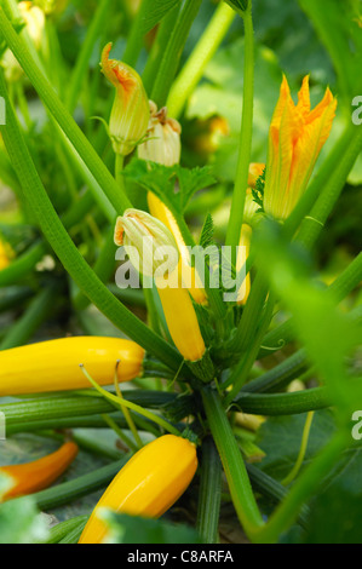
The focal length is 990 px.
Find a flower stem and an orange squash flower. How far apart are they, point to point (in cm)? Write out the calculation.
Flower stem: at (243, 134), depth ≈ 91.4 cm
Orange squash flower: at (294, 147), depth ≈ 87.8 cm
Difference in the image plane ≈ 4.6 cm
Depth difference = 91.4 − 87.8 = 3.6 cm
Straight-line distance = √(difference in the image plane² + depth difference²) = √(4.6² + 3.6²) = 5.8 cm
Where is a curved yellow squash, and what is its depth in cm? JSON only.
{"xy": [147, 483], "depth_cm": 90.4}
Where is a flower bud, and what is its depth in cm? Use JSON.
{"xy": [126, 104], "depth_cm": 94.9}
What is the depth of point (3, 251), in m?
1.379
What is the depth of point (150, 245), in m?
0.880
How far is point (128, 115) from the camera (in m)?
0.955
